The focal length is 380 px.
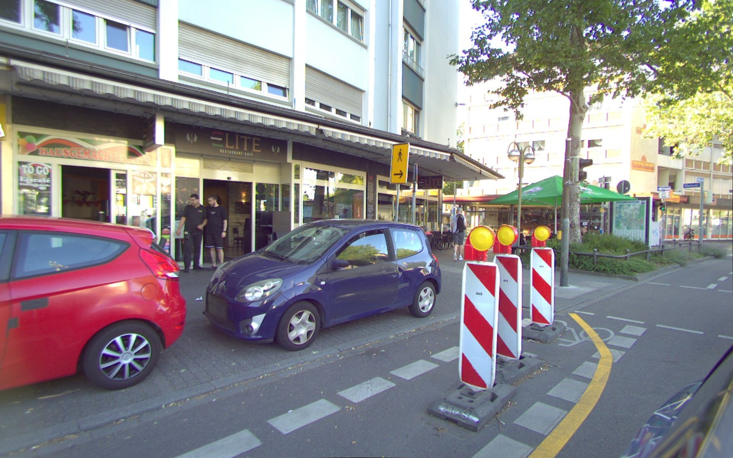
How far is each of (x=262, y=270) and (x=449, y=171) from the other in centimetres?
1555

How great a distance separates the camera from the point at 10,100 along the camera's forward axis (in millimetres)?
6994

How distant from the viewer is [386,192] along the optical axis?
16068 mm

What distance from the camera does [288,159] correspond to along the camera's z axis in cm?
1092

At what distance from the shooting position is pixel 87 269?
3.18m

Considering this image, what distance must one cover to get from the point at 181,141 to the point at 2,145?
10.2ft

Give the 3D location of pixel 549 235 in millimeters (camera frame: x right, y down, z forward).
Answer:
(6594, 371, 13298)

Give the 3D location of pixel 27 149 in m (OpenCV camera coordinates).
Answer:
(-6.31, -1.37, 7.16)

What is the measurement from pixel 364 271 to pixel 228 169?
6.88m

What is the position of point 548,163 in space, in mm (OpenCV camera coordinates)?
(15633, -4932, 31649)

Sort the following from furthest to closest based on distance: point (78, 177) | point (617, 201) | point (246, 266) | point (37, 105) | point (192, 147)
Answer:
point (617, 201) > point (78, 177) > point (192, 147) > point (37, 105) > point (246, 266)

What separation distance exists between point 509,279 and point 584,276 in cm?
225

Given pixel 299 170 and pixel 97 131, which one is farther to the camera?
pixel 299 170

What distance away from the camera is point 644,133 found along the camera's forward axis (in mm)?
24982

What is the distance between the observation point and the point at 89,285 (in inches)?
124

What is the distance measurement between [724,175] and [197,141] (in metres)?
46.5

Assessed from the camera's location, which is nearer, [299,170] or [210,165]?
[210,165]

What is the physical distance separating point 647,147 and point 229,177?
32.9 m

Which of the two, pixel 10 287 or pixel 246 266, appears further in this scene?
pixel 246 266

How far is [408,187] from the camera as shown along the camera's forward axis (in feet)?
58.9

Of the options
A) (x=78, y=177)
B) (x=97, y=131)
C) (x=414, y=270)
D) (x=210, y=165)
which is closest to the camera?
(x=414, y=270)

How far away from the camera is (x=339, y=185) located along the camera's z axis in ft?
41.3

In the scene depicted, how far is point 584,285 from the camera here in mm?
8671
